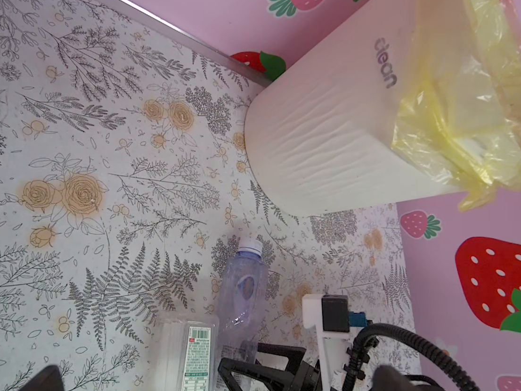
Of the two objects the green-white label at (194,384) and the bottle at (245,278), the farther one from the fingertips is the bottle.
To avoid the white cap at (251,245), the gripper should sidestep left.
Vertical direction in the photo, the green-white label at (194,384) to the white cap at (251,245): up.
